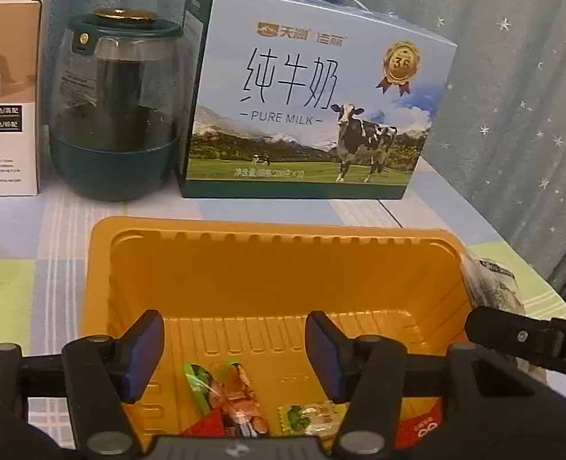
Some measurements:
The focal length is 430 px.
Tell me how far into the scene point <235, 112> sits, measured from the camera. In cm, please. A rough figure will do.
about 38 cm
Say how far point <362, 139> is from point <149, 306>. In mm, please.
about 285 mm
